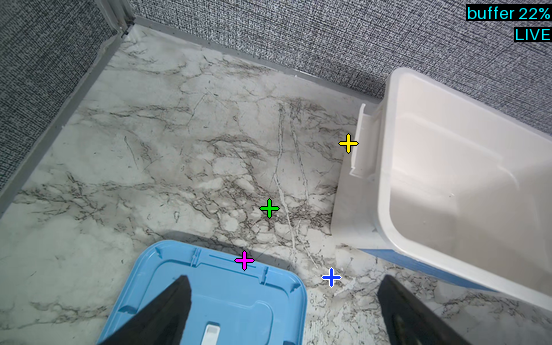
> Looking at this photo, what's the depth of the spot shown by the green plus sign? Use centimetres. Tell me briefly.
Somewhere near 33.6 cm.
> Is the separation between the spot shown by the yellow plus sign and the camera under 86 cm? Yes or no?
yes
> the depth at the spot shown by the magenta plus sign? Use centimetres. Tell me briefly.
Its depth is about 28.8 cm.
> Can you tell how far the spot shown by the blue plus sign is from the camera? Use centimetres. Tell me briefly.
32.1 cm, roughly.
